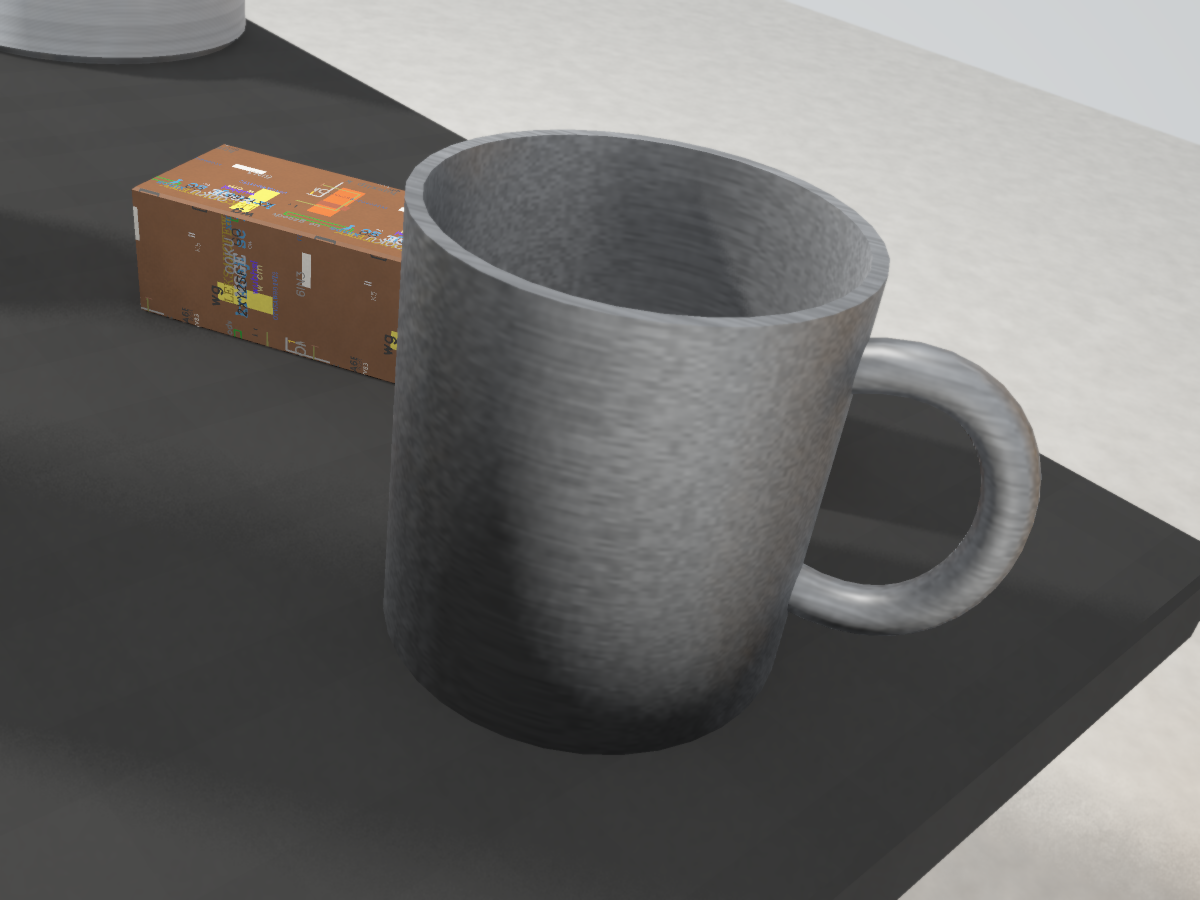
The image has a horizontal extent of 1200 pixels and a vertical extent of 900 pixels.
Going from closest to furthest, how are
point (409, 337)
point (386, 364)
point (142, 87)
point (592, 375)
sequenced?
point (592, 375)
point (409, 337)
point (386, 364)
point (142, 87)

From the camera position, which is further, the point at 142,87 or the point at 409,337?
the point at 142,87

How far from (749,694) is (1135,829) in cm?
140.3

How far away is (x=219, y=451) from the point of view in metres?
0.28

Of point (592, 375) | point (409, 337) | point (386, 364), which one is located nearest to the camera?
point (592, 375)

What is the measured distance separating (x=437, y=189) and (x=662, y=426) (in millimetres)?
67

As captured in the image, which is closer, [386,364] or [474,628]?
[474,628]

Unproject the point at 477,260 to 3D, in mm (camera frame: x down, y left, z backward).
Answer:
(-29, 19, -179)

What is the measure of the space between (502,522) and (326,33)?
3.96 metres

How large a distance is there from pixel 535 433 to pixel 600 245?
0.257ft

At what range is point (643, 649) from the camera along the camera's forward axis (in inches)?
8.09

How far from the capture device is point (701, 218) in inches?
9.63

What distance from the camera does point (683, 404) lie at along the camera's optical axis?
7.02 inches

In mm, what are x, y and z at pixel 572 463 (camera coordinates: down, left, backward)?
(2, 4, -185)

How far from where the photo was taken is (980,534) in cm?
21.0

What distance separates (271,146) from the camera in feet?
1.49

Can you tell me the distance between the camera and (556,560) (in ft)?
0.64

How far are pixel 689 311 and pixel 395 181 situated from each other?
0.725 feet

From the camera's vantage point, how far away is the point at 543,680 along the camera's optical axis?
21.0 centimetres

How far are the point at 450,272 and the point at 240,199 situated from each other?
0.521ft

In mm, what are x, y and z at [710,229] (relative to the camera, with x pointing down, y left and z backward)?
(-46, -23, -245)

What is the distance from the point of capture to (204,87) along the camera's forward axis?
50.1cm
